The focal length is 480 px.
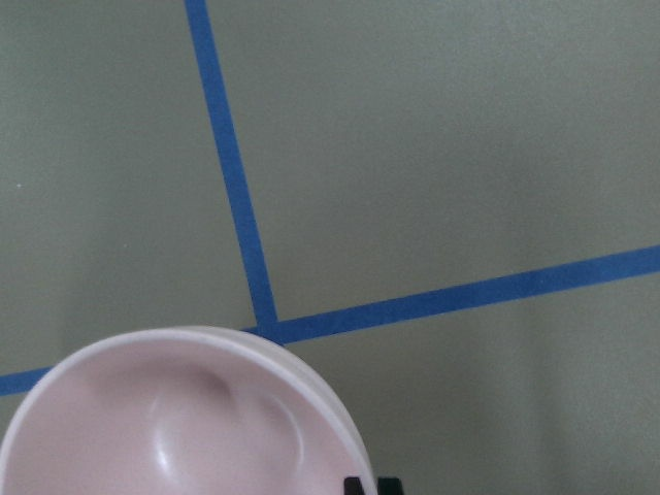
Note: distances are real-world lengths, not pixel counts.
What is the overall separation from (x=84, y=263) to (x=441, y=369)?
172 millimetres

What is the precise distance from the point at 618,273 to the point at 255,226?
14.9 centimetres

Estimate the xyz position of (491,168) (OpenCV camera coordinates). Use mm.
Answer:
(66, -31, 194)

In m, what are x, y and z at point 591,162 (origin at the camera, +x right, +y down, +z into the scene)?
(0.103, -0.033, 0.187)

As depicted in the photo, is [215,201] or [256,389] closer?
[256,389]

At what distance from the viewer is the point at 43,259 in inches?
9.14

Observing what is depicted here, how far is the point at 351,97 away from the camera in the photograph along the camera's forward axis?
20.4 cm

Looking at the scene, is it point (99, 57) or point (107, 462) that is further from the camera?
point (99, 57)

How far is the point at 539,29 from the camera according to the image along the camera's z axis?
0.623 ft

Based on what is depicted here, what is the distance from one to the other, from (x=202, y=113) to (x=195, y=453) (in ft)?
0.481

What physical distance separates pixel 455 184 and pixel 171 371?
13.8 centimetres

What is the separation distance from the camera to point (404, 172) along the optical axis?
20.0cm

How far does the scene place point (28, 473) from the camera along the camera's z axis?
0.542ft

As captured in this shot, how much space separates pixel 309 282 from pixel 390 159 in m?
0.063

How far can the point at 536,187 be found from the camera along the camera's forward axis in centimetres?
19.1

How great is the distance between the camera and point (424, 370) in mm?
199

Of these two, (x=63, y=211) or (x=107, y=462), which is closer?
(x=107, y=462)

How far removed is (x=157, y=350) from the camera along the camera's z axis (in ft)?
0.603

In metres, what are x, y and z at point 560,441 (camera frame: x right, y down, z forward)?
(0.092, 0.078, 0.189)

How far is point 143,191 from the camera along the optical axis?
0.221 metres
